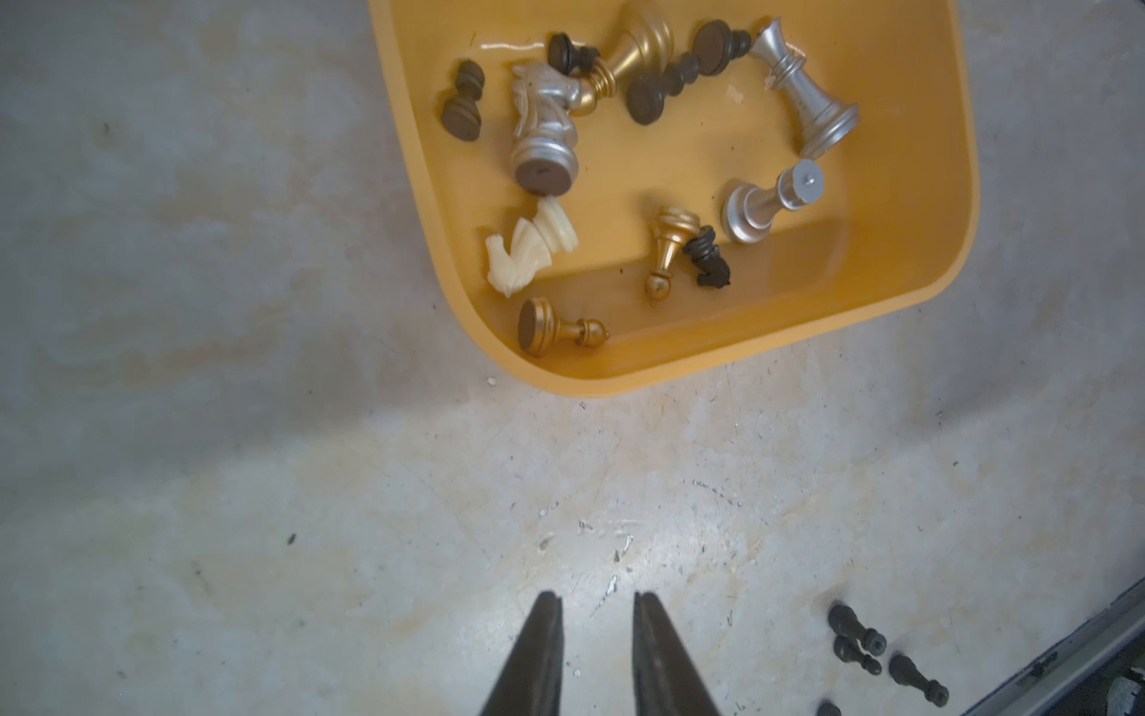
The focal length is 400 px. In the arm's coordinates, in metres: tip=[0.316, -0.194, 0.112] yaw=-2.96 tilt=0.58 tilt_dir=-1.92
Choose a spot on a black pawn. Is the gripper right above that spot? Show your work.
Black pawn: pixel (459, 113)
Where the gripper would land: (516, 493)
Offset right in the image ≈ -0.027 m
Offset up in the image ≈ 0.154 m
Image right, in the arm's axes = (cos(yaw), sin(yaw)) = (cos(-2.96), sin(-2.96)) = (-0.984, -0.181)
Image up, in the arm's axes = (-sin(yaw), cos(yaw)) = (0.181, -0.984)
Move = offset right · image right + offset up · image up = -0.027 · (-0.984, -0.181) + 0.154 · (0.181, -0.984) = (0.054, -0.147) m
New position = tip + move = (0.316, -0.194) + (0.054, -0.147) = (0.370, -0.341) m
Length of the move = √(0.054² + (-0.147)²) = 0.157 m
Lined up (within 0.02 m)? 0.157 ≥ 0.02, so no
